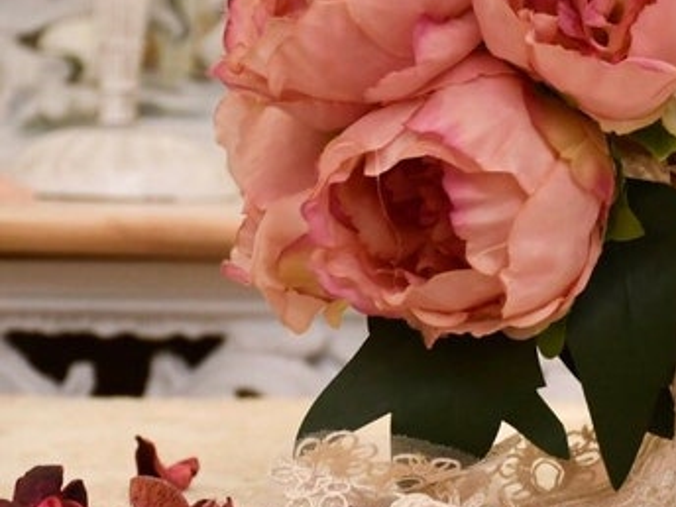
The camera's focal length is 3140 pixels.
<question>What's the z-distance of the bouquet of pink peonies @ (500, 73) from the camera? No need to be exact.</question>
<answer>87cm</answer>
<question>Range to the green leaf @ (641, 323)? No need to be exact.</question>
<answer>90cm</answer>
